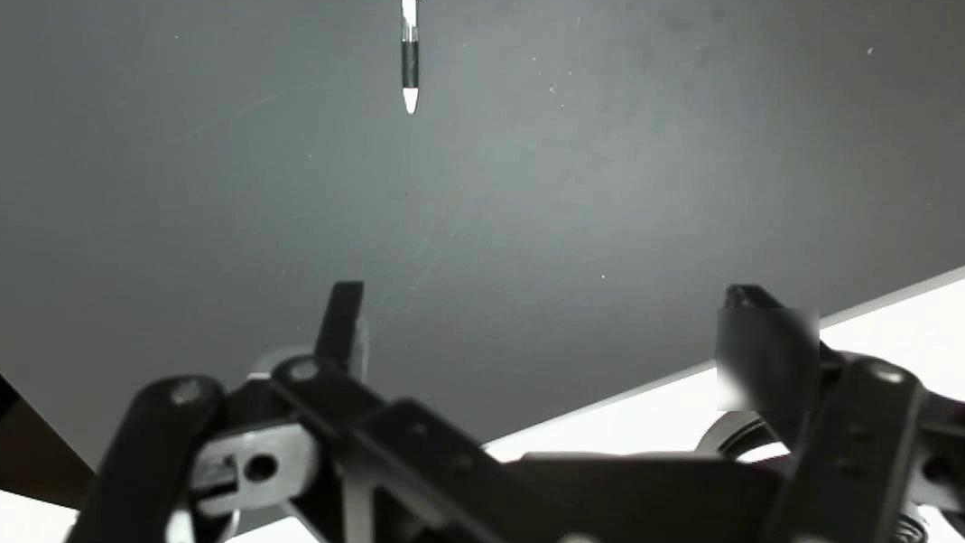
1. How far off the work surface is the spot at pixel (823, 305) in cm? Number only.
0.0
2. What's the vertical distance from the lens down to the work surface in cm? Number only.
50.6
